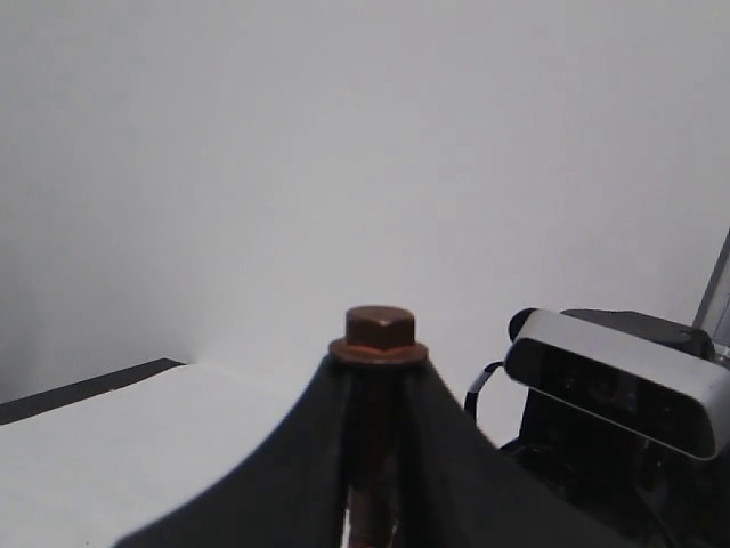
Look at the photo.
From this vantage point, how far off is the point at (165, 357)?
I'd estimate 91.9 centimeters.
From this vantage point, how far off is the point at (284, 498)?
I'd estimate 6.8 centimeters.
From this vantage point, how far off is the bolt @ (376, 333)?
I'd estimate 11.4 centimeters.
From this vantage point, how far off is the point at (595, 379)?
I'd estimate 19.9 centimeters.
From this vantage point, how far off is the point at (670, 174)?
I'd estimate 64.7 centimeters.
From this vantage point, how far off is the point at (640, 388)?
I'd estimate 18.7 centimeters.
